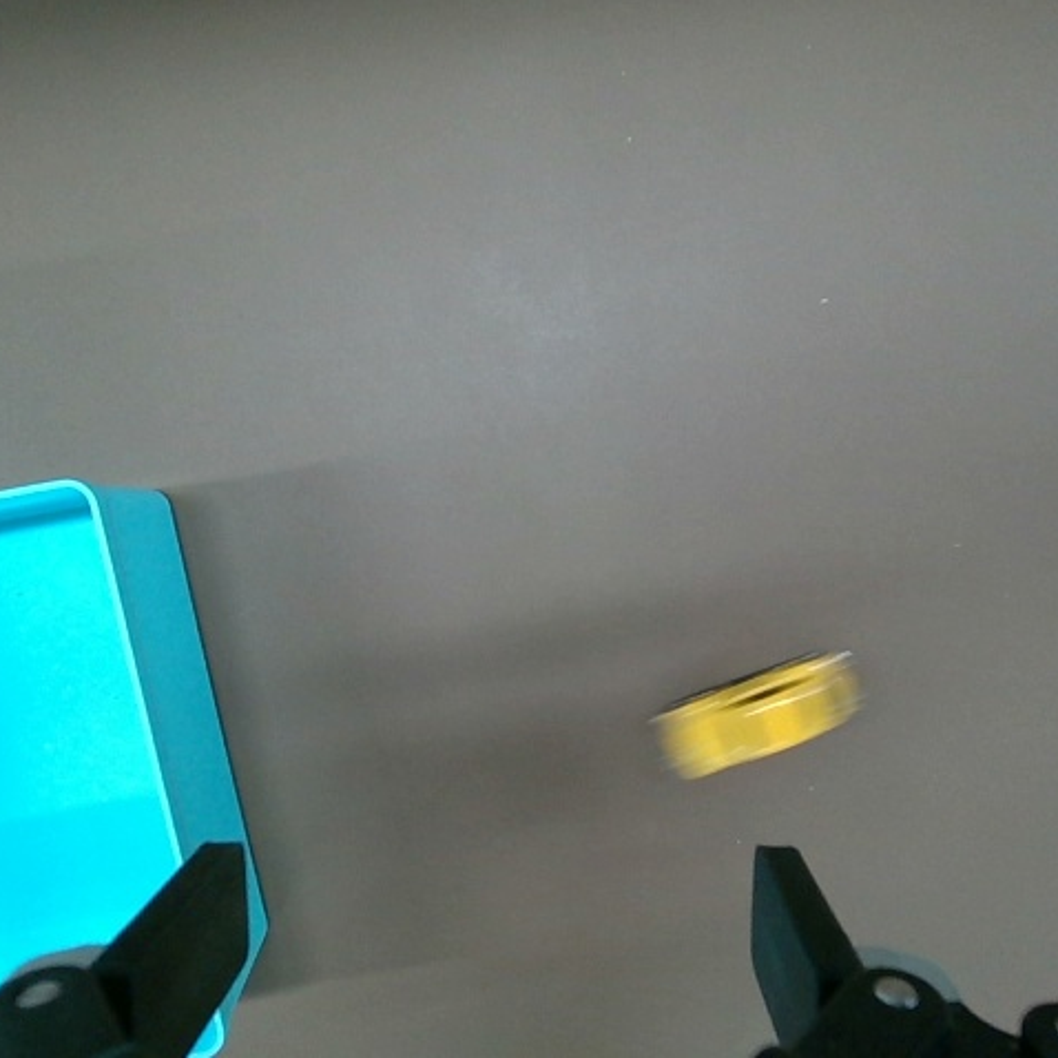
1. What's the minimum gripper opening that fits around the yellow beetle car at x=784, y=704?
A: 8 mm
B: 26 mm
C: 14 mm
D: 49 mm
D
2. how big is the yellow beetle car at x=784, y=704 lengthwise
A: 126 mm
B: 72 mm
A
